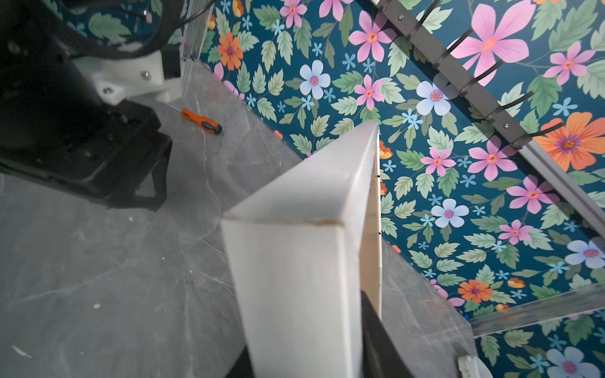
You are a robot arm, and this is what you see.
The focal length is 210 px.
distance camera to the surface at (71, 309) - 0.22 m
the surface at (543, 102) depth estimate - 0.42 m
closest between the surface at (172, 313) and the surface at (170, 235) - the surface at (172, 313)
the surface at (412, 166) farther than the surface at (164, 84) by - 0.36 m
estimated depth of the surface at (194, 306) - 0.29 m
